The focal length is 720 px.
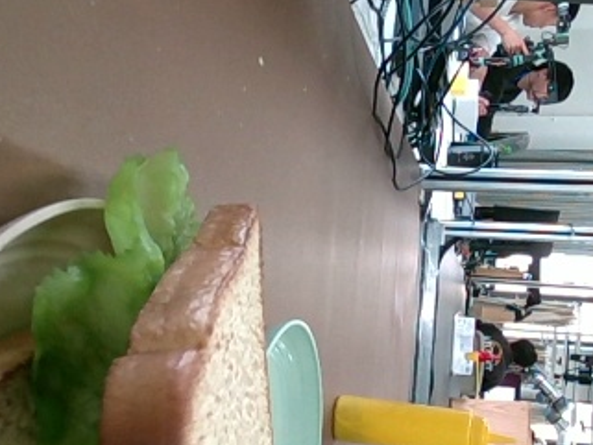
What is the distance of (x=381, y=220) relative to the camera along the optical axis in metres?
0.956

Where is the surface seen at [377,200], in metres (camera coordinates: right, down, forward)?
(0.103, -0.027, 0.914)

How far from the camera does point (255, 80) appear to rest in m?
0.441

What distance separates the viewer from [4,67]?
0.718ft

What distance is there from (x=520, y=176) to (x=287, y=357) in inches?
37.83

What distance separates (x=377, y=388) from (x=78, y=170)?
0.799 m

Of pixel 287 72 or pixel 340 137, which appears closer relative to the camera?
pixel 287 72

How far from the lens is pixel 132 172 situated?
0.224 m

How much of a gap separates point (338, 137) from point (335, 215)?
7.3 cm

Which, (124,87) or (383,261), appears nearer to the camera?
(124,87)

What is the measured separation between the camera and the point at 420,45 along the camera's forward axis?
0.907m

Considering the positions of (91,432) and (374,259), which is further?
(374,259)

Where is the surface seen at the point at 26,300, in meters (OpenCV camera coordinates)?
(-0.084, 0.024, 0.219)

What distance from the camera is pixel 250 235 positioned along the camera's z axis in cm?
21.8

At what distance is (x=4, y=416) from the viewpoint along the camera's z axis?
0.613 feet

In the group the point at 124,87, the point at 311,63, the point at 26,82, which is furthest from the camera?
the point at 311,63

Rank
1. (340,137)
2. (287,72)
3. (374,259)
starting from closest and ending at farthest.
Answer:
(287,72), (340,137), (374,259)

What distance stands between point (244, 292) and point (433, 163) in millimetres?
1179

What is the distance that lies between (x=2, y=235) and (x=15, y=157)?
0.174ft

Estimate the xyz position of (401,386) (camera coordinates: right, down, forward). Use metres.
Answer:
(0.186, 0.291, 1.257)

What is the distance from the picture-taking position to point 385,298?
1.009 meters

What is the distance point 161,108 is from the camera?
0.321 m

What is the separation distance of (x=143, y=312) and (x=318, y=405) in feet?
1.249
